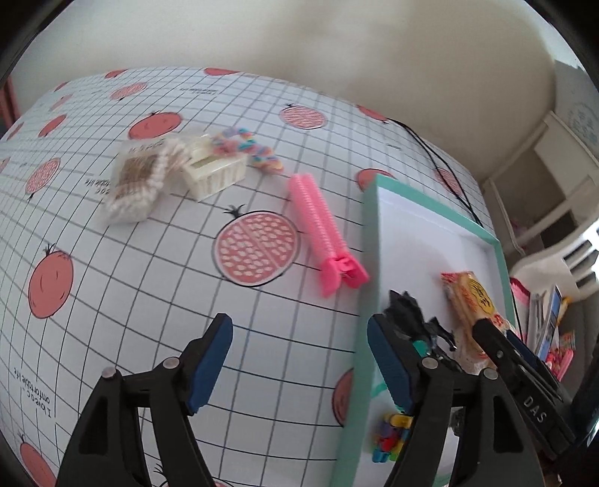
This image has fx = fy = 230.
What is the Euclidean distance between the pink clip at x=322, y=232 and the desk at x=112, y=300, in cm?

16.9 centimeters.

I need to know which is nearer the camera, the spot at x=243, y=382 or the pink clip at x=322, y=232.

The spot at x=243, y=382.

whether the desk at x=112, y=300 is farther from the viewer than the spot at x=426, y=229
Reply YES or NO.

NO.

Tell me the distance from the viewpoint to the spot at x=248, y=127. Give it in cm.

24.0 centimeters.

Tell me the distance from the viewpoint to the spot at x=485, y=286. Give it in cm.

23.3 centimeters.

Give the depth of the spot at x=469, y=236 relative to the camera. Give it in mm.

250 millimeters.

